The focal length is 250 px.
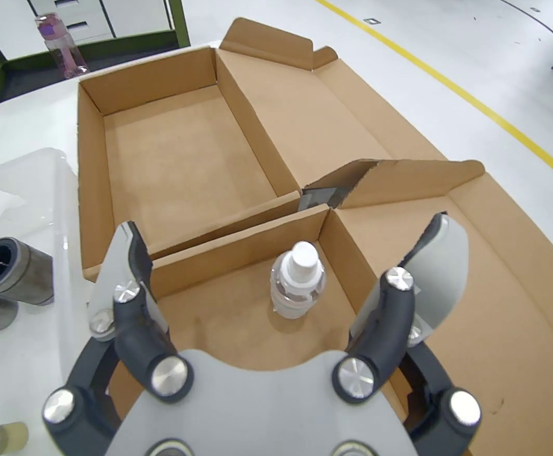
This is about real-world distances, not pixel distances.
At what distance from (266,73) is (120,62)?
759 millimetres

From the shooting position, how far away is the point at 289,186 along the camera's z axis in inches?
10.62

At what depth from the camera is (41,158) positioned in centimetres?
23.5

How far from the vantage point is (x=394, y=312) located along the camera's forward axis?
0.078 metres

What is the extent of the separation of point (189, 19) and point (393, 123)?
232.1 cm

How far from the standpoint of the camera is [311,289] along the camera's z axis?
0.534 feet

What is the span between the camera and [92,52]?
79.8cm

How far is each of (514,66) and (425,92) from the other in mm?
1043

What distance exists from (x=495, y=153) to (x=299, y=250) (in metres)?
1.610

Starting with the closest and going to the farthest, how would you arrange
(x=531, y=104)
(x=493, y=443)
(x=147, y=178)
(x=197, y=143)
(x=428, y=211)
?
1. (x=493, y=443)
2. (x=428, y=211)
3. (x=147, y=178)
4. (x=197, y=143)
5. (x=531, y=104)

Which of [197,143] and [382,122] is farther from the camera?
[382,122]

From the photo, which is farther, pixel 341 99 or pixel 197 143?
pixel 341 99

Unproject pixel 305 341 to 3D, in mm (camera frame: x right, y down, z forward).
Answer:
(27, 111, 250)

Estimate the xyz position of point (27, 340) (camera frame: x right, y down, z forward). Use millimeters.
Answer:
(-262, 120, 249)

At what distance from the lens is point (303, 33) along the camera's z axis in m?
1.745

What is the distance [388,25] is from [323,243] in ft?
8.227

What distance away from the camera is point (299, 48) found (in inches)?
17.12

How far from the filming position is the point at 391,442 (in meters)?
0.052

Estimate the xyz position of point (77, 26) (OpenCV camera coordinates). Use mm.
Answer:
(-1204, -1211, 1297)

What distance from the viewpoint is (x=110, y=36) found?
1.422m

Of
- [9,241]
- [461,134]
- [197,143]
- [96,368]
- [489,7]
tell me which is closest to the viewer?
[96,368]

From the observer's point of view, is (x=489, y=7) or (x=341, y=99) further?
(x=489, y=7)

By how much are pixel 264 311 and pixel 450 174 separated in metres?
0.274
